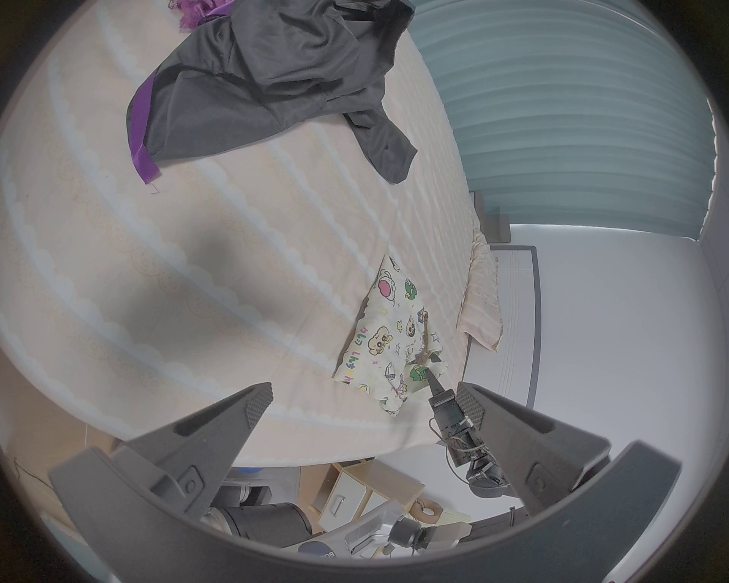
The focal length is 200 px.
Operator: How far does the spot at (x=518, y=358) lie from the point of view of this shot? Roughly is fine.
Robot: It's about 36 in away.
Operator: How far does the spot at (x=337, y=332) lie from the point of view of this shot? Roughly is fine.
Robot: It's about 11 in away.
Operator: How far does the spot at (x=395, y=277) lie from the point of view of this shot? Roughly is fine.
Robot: It's about 13 in away.
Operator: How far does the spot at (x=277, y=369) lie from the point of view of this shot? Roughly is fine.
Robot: It's about 8 in away.
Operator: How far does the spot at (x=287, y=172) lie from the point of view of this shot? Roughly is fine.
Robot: It's about 8 in away.
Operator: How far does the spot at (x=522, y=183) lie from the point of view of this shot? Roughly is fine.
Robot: It's about 46 in away.
